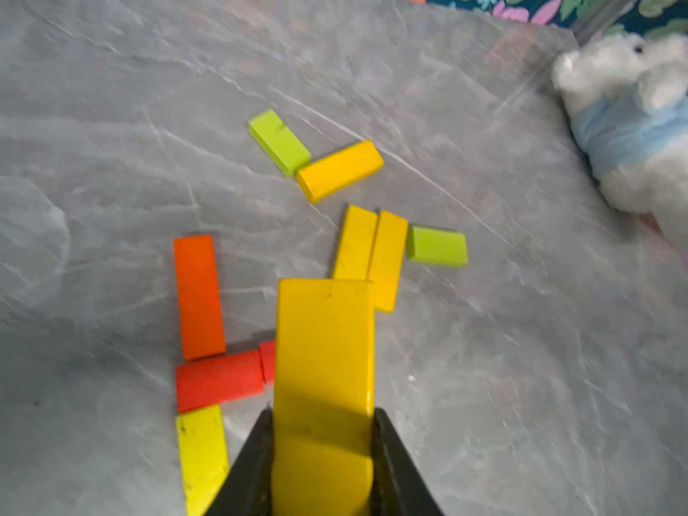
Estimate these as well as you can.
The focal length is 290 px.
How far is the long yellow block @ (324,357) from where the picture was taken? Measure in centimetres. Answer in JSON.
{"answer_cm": 8.3}
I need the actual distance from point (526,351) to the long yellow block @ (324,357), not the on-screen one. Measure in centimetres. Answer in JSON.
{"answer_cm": 30.5}
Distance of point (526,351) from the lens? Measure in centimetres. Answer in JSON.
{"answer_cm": 31.0}
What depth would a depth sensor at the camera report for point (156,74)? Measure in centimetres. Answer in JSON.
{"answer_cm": 27.6}
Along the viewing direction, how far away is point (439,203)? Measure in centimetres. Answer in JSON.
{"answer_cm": 33.6}
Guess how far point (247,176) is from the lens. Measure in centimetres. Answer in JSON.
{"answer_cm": 27.3}
